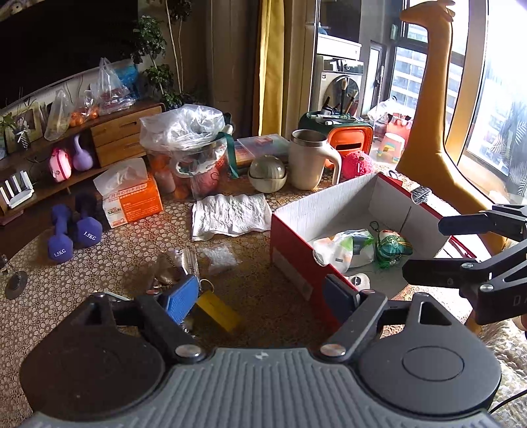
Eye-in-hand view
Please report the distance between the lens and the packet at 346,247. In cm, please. ~38.9 centimetres
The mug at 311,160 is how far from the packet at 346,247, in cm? ~24.4 centimetres
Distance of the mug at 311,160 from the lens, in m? ~0.549 metres
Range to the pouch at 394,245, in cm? ~37.8 centimetres
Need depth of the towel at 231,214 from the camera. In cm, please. ~52.9 centimetres
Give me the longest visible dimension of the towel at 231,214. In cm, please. ~17.0 centimetres
